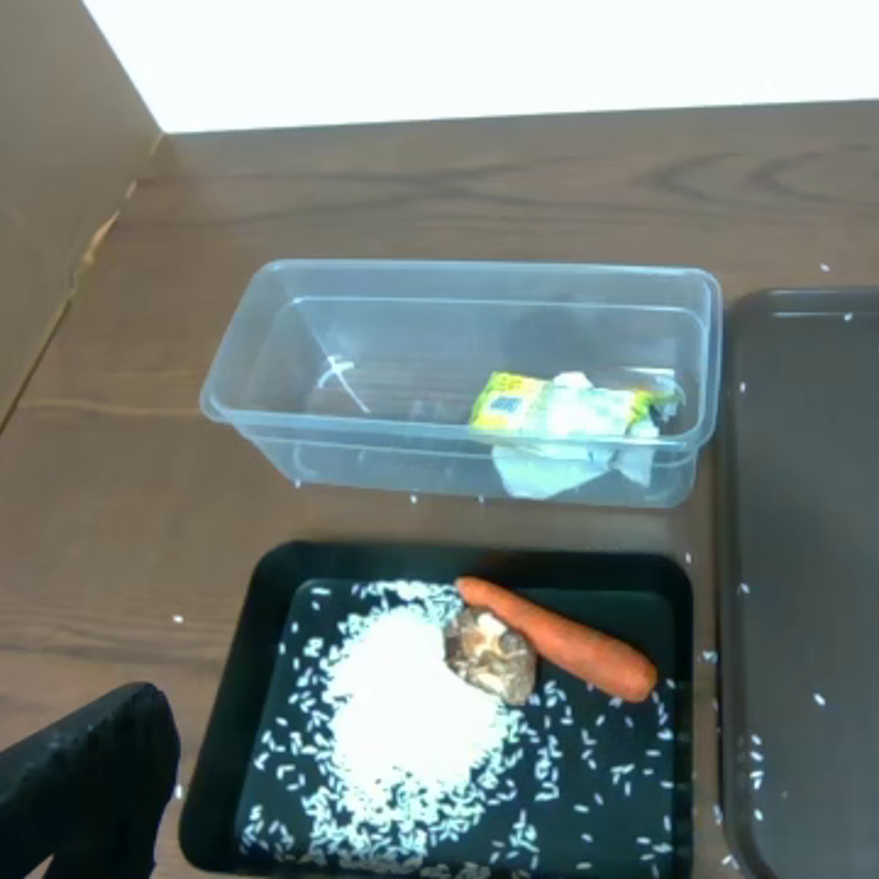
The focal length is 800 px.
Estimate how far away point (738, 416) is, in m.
0.552
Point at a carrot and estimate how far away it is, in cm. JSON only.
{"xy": [572, 645], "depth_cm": 45.7}
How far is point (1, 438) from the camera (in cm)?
63.0
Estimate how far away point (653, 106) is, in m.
0.748
